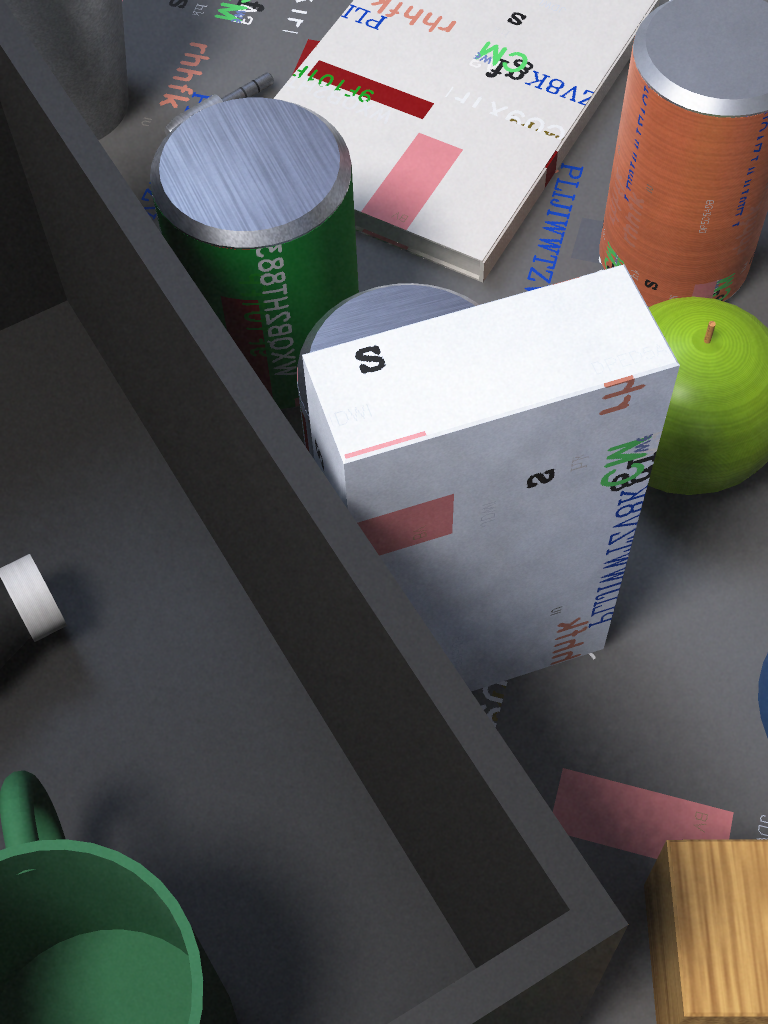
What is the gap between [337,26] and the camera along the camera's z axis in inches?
27.18

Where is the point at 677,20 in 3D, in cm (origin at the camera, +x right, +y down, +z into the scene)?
(11.0, -18.4, 53.2)

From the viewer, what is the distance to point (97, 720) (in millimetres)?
522

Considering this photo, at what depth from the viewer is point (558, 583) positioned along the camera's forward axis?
18.57 inches

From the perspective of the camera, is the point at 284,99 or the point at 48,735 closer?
the point at 48,735

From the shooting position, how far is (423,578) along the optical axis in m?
0.44

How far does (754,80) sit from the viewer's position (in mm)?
515

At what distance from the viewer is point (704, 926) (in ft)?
1.41

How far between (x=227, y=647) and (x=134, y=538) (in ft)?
0.20

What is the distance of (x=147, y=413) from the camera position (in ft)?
1.84

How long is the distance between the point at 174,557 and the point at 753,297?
275 mm

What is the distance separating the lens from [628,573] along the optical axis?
21.72 inches

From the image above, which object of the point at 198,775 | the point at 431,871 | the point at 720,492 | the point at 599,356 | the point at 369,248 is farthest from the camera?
the point at 369,248

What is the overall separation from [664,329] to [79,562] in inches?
9.52

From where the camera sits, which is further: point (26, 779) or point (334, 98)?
point (334, 98)

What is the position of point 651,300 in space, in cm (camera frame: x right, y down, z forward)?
(11.5, -9.1, 60.8)

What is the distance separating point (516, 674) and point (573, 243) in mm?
214

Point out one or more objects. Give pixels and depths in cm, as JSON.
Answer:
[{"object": "mug", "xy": [91, 930], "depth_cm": 47.8}, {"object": "can", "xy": [261, 224], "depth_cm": 50.1}]
